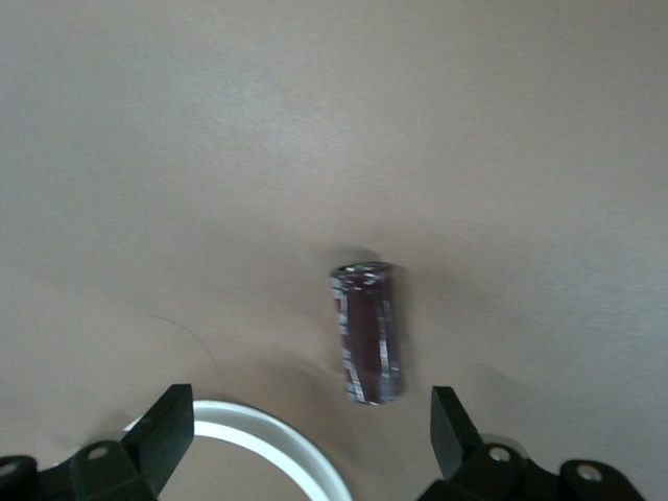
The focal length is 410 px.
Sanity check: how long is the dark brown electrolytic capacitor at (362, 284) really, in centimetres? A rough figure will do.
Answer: ~6 cm
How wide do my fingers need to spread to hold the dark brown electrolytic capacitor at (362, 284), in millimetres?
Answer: ~25 mm
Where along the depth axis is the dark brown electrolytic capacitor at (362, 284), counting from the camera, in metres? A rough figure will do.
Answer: ~0.18 m
